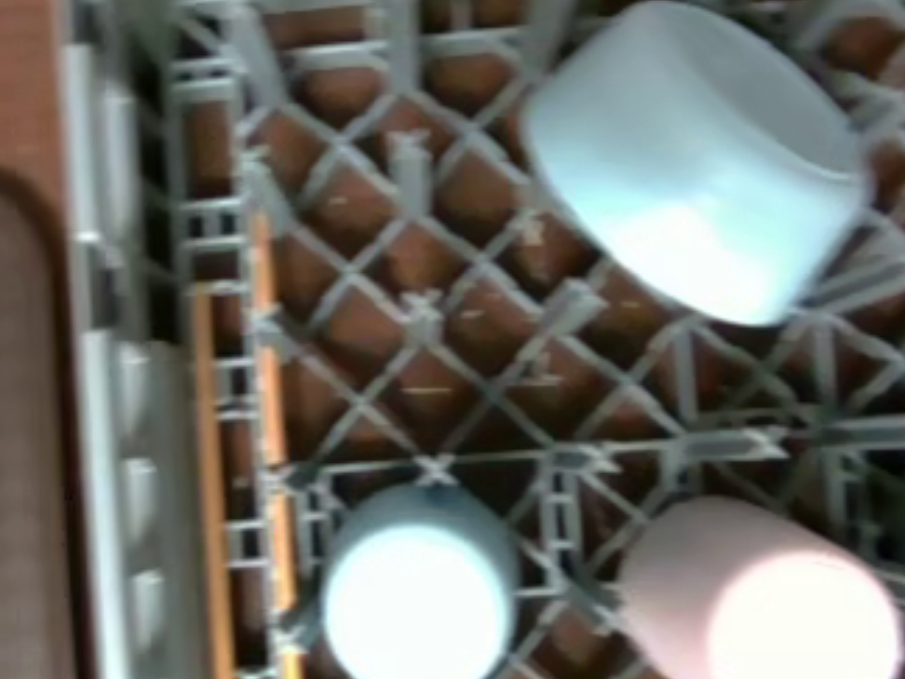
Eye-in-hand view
[request] From the camera, how far is the bowl near (694, 155)? Answer in cm.
[reply] Roughly 26.1 centimetres.
[request] I'd like to know the width of the bowl near (694, 155). Answer in cm.
[reply] Roughly 10.6 centimetres.
